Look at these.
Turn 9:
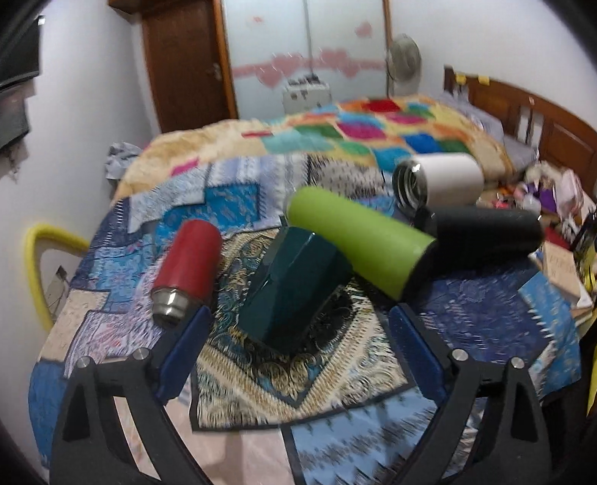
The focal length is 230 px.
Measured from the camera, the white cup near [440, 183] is twenty-five centimetres away.
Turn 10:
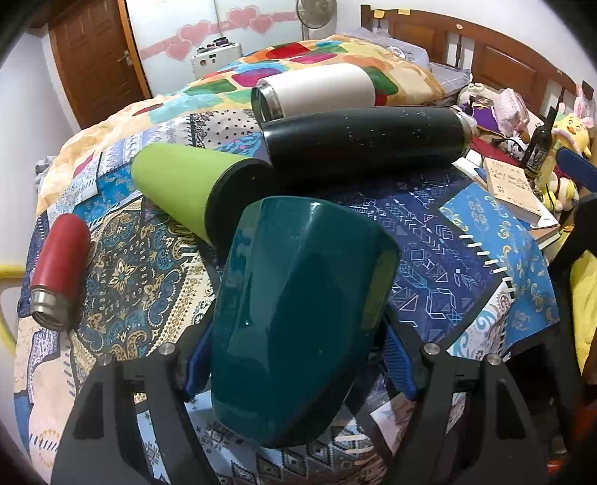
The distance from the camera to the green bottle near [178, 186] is fourteen centimetres.
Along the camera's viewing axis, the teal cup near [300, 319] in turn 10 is six centimetres out.
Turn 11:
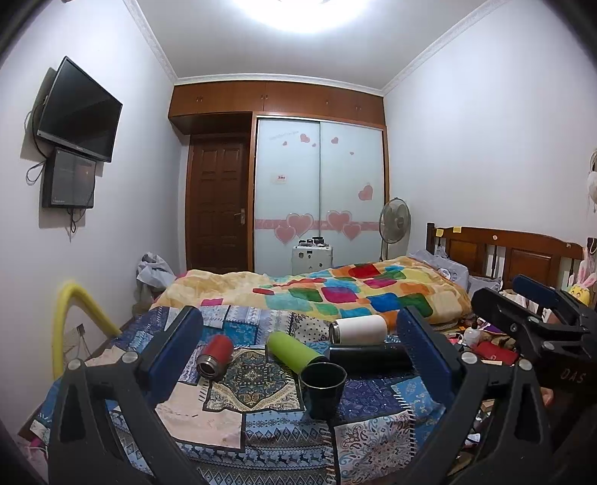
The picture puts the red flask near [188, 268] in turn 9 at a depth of twenty centimetres.
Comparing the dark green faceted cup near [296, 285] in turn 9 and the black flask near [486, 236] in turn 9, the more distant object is the black flask.
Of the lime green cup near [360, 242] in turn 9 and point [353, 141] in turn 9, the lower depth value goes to the lime green cup near [360, 242] in turn 9.
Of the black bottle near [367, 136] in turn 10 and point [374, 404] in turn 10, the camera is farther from the black bottle near [367, 136] in turn 10.
